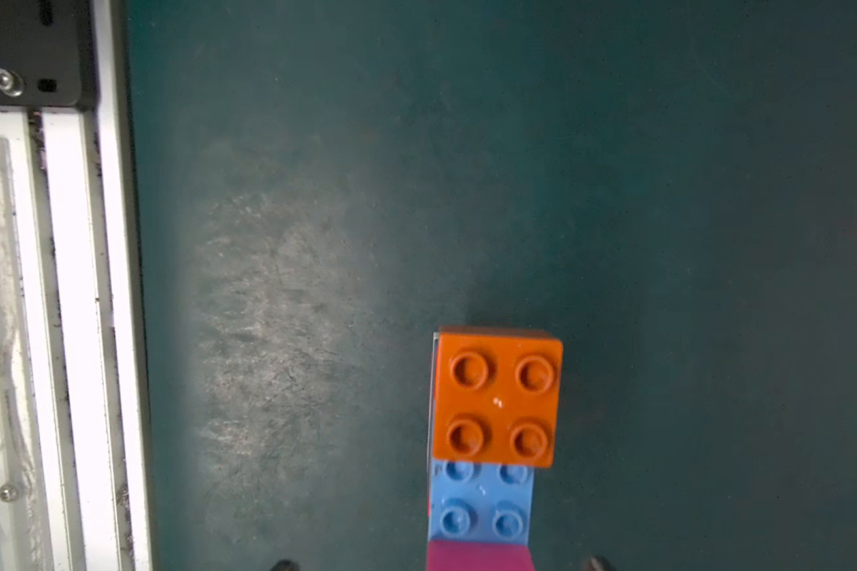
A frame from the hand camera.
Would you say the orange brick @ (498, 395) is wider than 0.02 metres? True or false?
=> True
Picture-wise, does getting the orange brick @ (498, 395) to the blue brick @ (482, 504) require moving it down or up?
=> down
